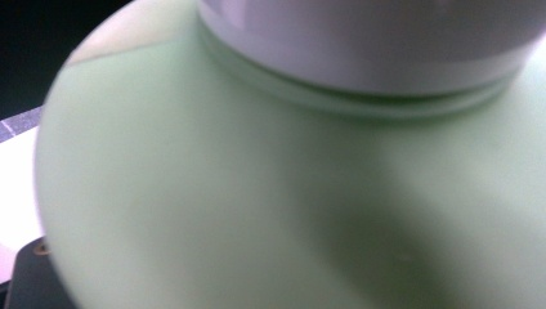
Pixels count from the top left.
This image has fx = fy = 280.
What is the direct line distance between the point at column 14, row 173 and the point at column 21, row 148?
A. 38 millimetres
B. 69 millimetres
A
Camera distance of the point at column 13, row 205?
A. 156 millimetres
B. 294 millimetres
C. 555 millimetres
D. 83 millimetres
B
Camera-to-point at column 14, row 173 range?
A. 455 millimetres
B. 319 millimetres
B
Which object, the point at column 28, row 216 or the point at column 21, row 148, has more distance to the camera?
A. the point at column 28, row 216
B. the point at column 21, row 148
B
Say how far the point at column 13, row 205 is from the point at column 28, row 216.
25 millimetres
